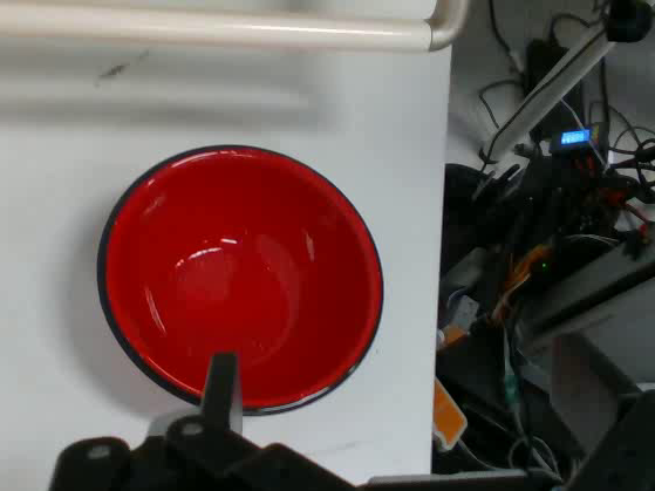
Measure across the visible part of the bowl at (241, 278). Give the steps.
Actual size ~ 14.8 cm
Edge pixels: (100, 250), (379, 306)
Apparent size = sqrt((379 - 100)**2 + (306 - 250)**2) = 285 px
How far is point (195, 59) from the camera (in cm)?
48.2
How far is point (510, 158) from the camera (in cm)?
120.7
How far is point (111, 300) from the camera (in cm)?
34.4
